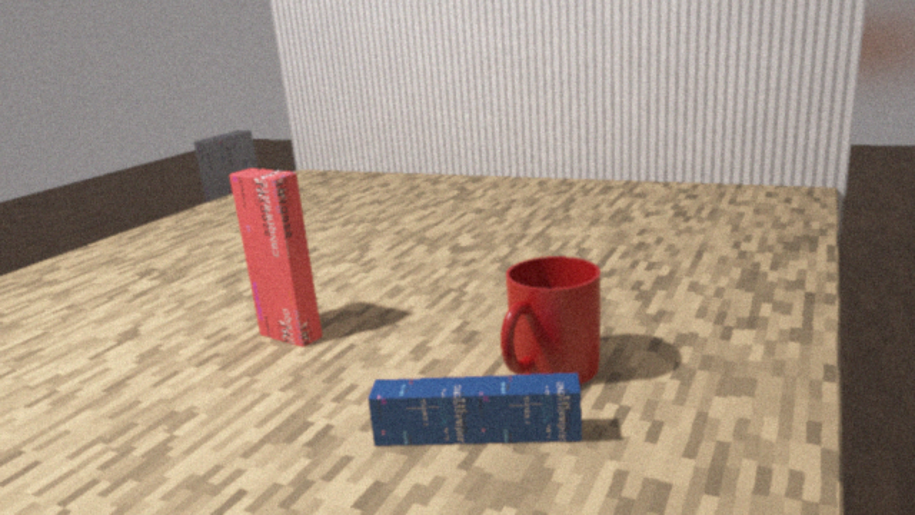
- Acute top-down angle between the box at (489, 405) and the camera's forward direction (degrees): 84
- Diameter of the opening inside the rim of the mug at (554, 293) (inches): 2.6
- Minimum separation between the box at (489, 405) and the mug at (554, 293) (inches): 1.0
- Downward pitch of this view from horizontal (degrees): 19
